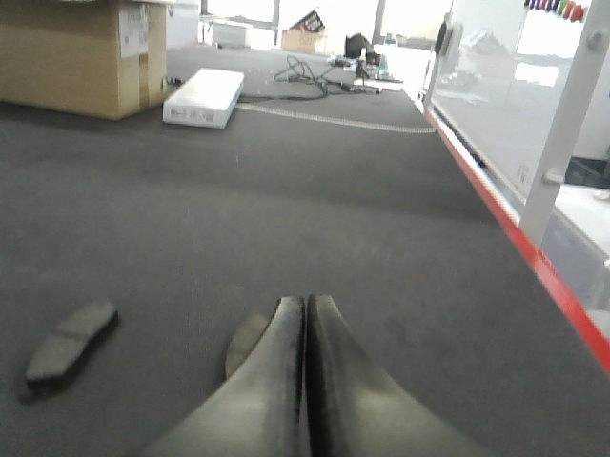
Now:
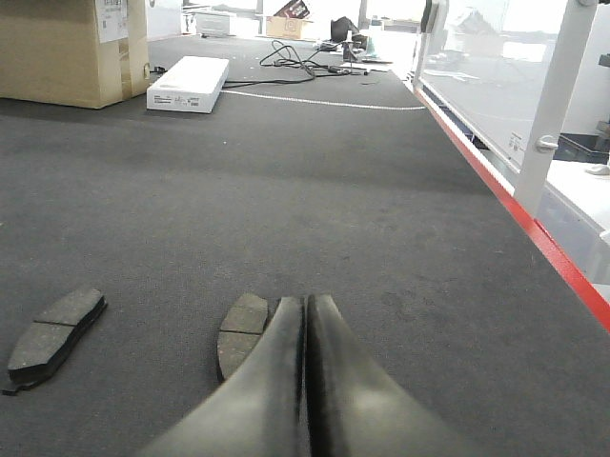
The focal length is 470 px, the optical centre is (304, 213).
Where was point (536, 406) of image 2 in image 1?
[530, 439]
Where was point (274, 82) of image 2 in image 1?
[287, 98]
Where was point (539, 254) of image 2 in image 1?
[542, 286]
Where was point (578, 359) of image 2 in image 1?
[574, 394]
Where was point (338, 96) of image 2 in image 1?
[350, 115]
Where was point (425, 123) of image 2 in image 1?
[434, 146]
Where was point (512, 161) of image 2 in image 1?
[519, 190]
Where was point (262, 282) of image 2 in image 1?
[270, 302]
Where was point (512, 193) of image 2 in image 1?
[517, 224]
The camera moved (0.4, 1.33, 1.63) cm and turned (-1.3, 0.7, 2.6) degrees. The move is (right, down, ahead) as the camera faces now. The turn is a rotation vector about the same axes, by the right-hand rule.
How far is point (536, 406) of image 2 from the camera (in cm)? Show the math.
In image 1: (530, 439)
Lens distortion: small
Without the rotation = (530, 439) rotated by (1.3, -0.7, -2.6) degrees = (530, 415)
Shift in y = 415 - 406 = 9 px, too small to triangulate
Estimated depth ≈ 34.0 cm
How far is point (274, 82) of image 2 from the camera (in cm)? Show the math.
In image 1: (287, 98)
Lens distortion: small
Without the rotation = (287, 98) rotated by (1.3, -0.7, -2.6) degrees = (276, 88)
Shift in y = 88 - 82 = 6 px, too small to triangulate
Estimated depth ≈ 153.9 cm
